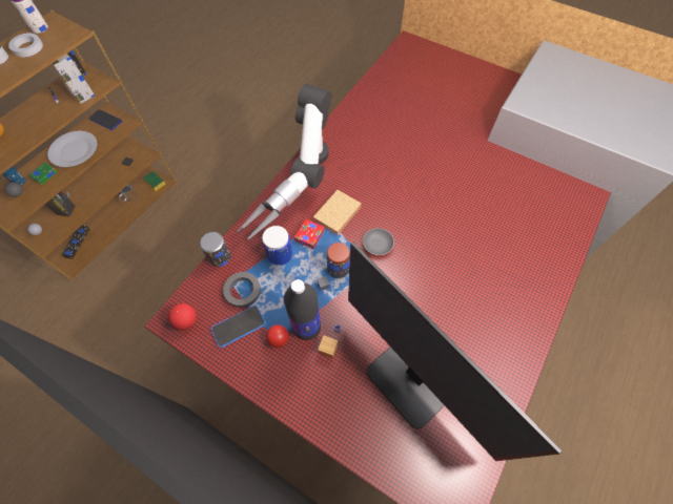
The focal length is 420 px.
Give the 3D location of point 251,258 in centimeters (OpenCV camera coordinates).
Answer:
(-28.4, 2.3, 140.7)

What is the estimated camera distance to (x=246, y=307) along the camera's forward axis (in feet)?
4.344

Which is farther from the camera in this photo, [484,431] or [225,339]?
[225,339]

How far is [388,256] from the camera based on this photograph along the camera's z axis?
1407 millimetres

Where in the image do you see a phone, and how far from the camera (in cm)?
(238,326), 128.6 cm

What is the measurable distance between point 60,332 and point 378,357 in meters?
1.736

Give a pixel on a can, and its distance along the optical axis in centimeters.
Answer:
(215, 249), 129.9 centimeters

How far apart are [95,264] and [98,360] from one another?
54.8cm

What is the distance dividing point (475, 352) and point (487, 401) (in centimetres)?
43.2

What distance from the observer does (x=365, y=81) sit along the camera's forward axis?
71.51 inches

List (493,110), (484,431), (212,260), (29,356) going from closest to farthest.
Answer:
1. (29,356)
2. (484,431)
3. (212,260)
4. (493,110)

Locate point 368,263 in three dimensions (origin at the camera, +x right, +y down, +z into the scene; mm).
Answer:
(69, 24, 905)

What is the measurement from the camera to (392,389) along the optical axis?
3.915ft

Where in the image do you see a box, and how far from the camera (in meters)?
[337,212], 1.459 meters

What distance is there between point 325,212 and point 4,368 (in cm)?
179.4

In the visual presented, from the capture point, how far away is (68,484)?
5.847ft

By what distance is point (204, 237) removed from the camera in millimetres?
1319

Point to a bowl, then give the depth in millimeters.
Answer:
(379, 242), 1430 millimeters

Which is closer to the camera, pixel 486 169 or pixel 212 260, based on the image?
pixel 212 260

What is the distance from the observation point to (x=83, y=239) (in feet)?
7.667

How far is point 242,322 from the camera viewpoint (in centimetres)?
129.1
